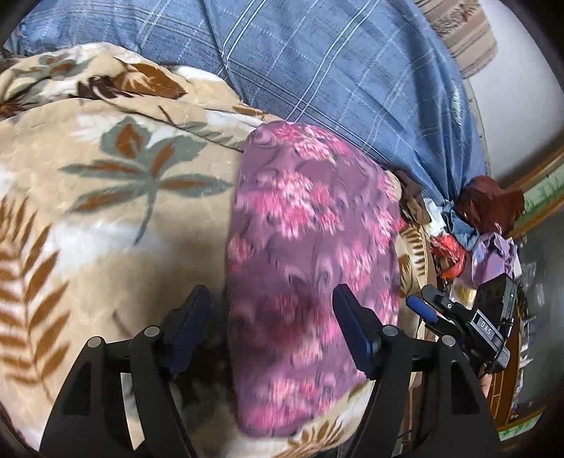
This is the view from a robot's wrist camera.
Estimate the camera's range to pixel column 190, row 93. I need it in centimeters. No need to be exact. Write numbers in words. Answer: Twenty-three centimetres
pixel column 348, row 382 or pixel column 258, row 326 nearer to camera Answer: Pixel column 258, row 326
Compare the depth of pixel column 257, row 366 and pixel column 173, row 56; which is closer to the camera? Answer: Pixel column 257, row 366
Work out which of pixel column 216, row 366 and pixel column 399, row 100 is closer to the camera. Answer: Pixel column 216, row 366
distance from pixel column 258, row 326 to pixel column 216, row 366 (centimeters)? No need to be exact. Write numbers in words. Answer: Five centimetres
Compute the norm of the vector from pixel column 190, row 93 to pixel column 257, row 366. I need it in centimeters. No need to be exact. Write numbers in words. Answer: Thirty-one centimetres
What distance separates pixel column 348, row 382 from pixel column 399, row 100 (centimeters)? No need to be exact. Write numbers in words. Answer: Forty-nine centimetres
